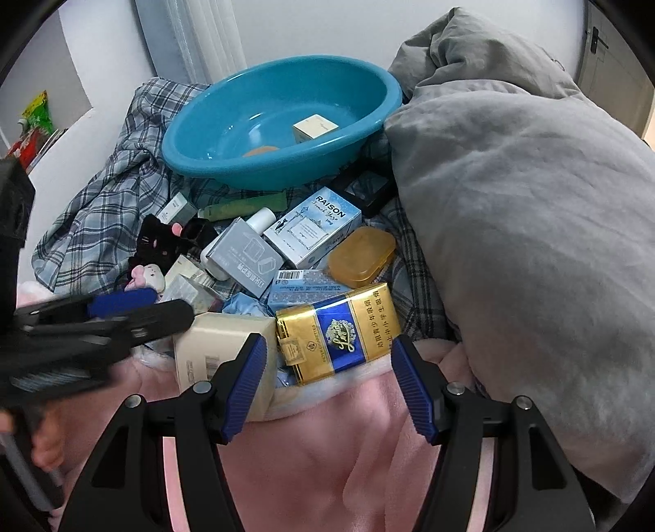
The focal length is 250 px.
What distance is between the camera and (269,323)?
16.3cm

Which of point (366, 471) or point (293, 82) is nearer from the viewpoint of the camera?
point (366, 471)

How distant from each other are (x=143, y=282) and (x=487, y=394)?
307mm

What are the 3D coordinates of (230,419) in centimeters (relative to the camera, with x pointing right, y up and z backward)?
(-3.0, -4.6, -6.5)

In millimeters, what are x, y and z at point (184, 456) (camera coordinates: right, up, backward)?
(-36, -47, -44)

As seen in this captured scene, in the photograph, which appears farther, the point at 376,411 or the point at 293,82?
the point at 293,82

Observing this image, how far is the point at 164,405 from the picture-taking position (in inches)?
2.52

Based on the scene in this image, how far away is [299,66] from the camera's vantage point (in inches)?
13.67

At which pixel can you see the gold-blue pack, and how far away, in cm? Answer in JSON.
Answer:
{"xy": [340, 334], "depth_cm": 17.3}

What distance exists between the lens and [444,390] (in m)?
0.073

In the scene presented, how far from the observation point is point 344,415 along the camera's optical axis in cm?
16.2

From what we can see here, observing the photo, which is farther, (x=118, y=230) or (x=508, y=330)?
(x=118, y=230)

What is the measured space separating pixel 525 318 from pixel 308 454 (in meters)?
0.160

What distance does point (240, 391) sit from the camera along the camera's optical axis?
0.259ft

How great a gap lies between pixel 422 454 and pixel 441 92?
30.9cm

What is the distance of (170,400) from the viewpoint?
0.220 ft

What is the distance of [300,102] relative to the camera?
39.8 centimetres

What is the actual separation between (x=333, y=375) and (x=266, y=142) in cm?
36.1
